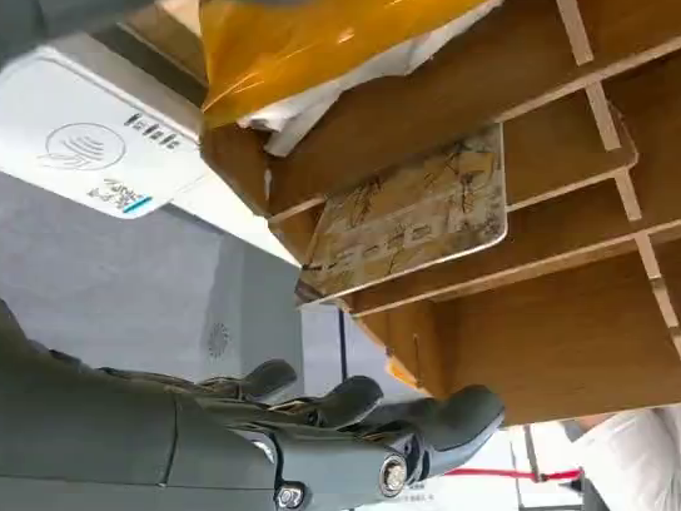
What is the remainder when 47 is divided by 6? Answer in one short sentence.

The remainder is 5.

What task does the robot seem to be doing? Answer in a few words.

Reaching for a card

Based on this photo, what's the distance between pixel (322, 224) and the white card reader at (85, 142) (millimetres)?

116 mm.

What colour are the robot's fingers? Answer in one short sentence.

The robot's fingers are dark grey.

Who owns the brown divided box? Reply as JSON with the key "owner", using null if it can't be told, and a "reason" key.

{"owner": null, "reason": "The photo does not show who owns the box."}

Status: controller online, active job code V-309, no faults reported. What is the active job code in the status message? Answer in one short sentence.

The active job code is V-309.

